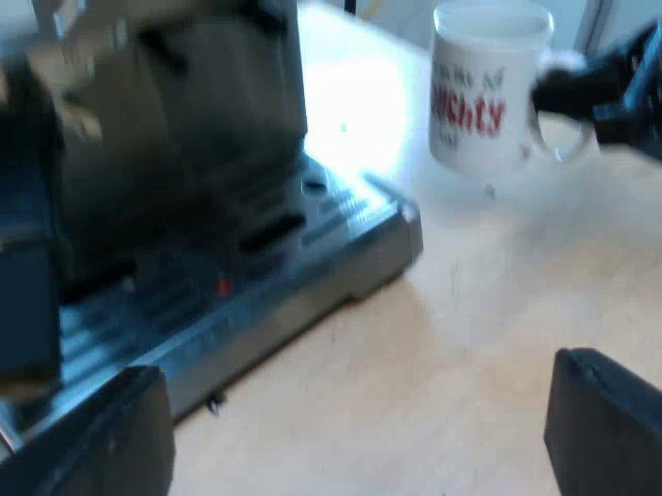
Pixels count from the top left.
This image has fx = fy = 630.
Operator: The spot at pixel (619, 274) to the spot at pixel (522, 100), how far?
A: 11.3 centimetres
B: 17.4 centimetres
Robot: B
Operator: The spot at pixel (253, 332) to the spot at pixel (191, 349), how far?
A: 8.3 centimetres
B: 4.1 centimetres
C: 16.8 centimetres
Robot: B
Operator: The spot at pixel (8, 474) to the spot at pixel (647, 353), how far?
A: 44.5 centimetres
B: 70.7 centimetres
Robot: A
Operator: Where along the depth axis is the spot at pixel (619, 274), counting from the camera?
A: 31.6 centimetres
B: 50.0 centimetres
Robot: B
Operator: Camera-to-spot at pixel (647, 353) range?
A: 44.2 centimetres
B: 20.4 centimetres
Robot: A
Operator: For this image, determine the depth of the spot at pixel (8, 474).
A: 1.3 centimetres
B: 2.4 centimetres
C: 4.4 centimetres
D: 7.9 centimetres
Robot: D
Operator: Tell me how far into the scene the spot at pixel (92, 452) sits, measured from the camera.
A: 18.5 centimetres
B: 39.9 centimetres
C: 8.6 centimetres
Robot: C
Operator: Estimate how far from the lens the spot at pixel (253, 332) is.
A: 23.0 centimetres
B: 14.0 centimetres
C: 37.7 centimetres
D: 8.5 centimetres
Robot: C
